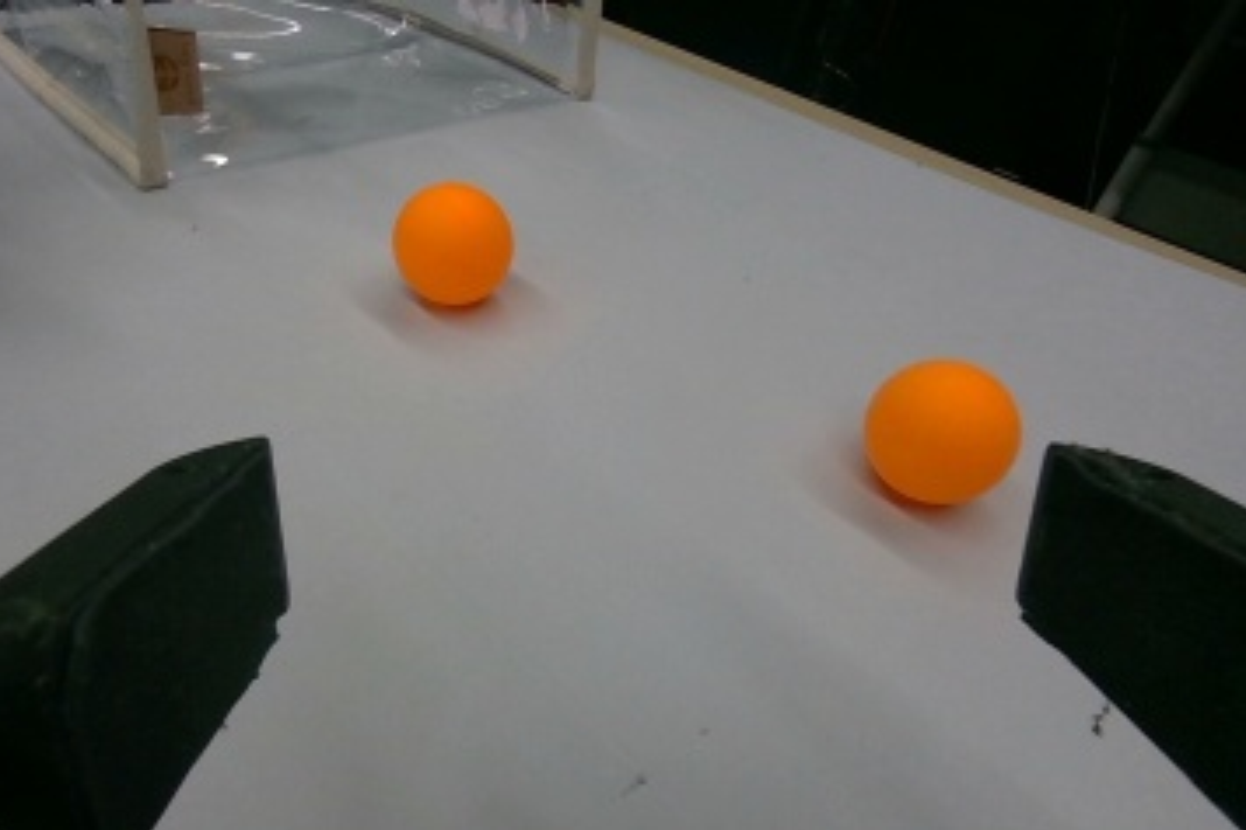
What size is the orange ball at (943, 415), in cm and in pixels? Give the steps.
Real size ≈ 3.7 cm
Endpoints: (943, 362), (943, 502)
Apparent size = 502 - 362 = 140 px
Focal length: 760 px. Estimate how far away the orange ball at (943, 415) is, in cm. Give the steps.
Depth = focal length × real size / apparent size = 760 × 3.7 / 140 = 20.1 cm
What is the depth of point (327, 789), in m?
0.142
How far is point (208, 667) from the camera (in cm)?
6.7
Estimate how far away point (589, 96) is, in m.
0.439
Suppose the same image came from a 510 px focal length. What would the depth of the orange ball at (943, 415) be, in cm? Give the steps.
Depth = focal length × real size / apparent size = 510 × 3.7 / 140 = 13.5 cm
